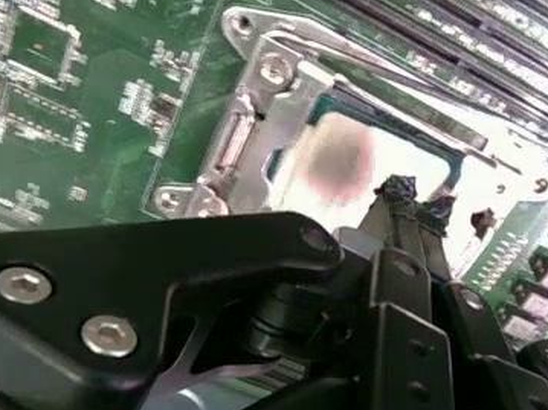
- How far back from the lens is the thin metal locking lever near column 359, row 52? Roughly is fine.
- 159 mm.
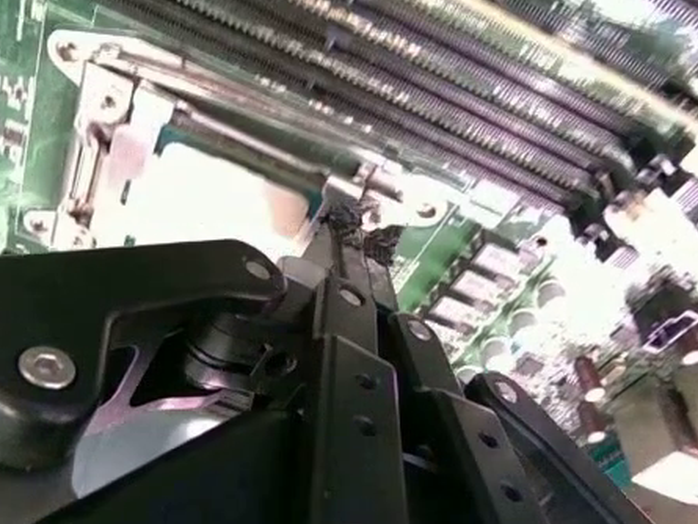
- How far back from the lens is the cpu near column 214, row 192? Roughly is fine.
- 154 mm.
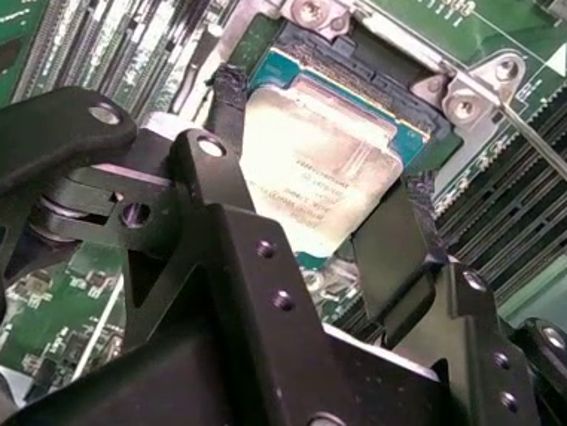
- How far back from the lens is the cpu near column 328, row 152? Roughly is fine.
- 145 mm.
